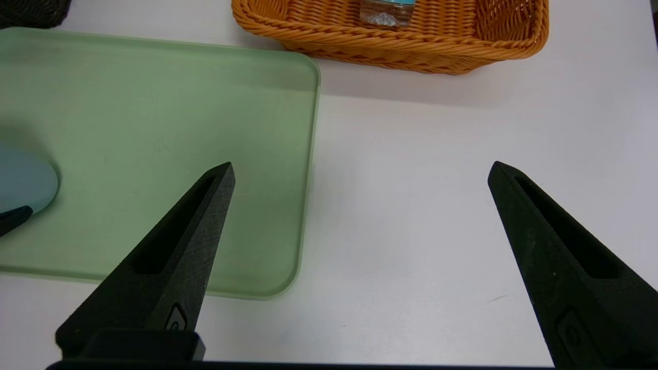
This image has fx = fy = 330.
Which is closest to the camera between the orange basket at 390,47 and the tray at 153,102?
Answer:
the orange basket
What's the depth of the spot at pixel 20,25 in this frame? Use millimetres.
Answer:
approximately 376 mm
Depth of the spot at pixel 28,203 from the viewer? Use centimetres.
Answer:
approximately 31.1 cm
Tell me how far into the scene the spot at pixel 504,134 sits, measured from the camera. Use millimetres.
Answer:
approximately 373 mm
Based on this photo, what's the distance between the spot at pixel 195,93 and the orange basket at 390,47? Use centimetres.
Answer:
approximately 22.1 cm
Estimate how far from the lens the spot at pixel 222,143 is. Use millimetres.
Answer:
approximately 361 mm
